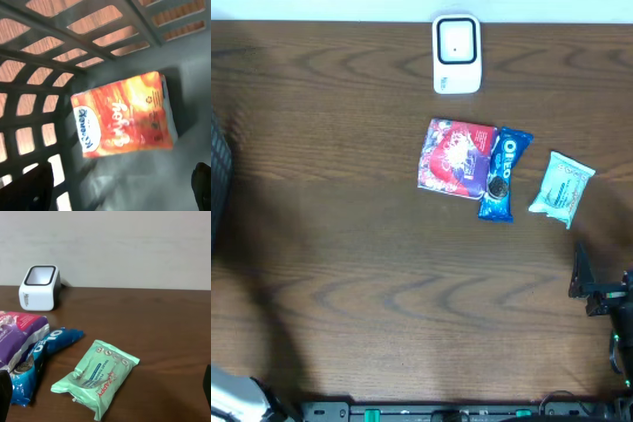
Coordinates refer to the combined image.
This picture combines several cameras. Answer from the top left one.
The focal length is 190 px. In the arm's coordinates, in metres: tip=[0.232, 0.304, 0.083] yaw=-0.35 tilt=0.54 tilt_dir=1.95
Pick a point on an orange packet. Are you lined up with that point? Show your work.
Orange packet: at (125, 114)
Going straight down, the gripper lands at: (140, 152)
Offset right in the picture ≈ -0.011 m
Offset up in the picture ≈ 0.026 m
Picture right, in the arm's axes = (cos(yaw), sin(yaw)) = (cos(-0.35), sin(-0.35)) = (0.939, -0.343)
Picture up, in the arm's axes = (-sin(yaw), cos(yaw)) = (0.343, 0.939)
Move = offset right × picture right + offset up × picture up = -0.011 × (0.939, -0.343) + 0.026 × (0.343, 0.939) = (-0.001, 0.028) m
Goal = tip + move = (0.232, 0.304) + (-0.001, 0.028) = (0.231, 0.332) m
Distance to move = √((-0.001)² + 0.028²) = 0.028 m
Lined up (within 0.02 m)? 0.028 ≥ 0.02, so no
